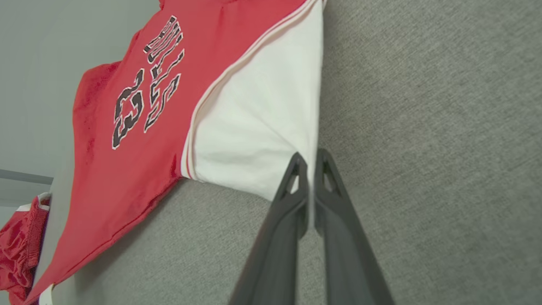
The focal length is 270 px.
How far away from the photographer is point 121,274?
0.27 m

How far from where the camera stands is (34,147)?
0.97 m

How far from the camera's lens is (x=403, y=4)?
0.439ft

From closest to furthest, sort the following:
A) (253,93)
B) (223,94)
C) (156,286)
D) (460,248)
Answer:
1. (460,248)
2. (253,93)
3. (223,94)
4. (156,286)

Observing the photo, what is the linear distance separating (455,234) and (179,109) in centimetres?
21.5

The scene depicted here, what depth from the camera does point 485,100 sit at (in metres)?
0.10

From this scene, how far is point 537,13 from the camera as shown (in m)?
0.09

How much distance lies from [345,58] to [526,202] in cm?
10.9

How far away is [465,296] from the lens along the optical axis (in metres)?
0.10

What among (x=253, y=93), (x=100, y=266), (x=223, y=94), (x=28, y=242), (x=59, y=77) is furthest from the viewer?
(x=59, y=77)

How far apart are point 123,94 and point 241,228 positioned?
0.27 m

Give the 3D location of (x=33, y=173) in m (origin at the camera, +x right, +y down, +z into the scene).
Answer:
(-0.823, 0.071, 1.008)

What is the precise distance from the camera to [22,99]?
2.805ft

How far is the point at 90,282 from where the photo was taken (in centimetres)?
32.0

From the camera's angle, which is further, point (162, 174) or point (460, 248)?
point (162, 174)

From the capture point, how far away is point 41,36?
70.8 centimetres

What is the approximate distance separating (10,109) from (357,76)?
1106 mm

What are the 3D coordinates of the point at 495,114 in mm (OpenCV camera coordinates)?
(92, -15, 99)

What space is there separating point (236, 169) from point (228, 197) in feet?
0.12

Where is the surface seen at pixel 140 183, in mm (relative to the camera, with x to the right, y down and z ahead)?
(-115, 27, 255)

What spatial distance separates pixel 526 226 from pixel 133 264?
0.29 metres

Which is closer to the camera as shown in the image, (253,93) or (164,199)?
(253,93)

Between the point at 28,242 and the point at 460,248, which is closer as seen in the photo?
the point at 460,248
